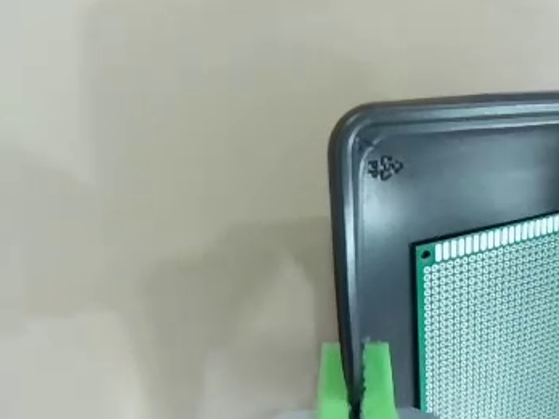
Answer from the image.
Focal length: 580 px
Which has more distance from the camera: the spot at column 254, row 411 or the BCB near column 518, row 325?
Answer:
The spot at column 254, row 411.
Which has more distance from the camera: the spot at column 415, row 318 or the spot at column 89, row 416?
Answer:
The spot at column 89, row 416.
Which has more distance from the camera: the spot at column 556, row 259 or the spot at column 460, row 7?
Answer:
The spot at column 460, row 7.
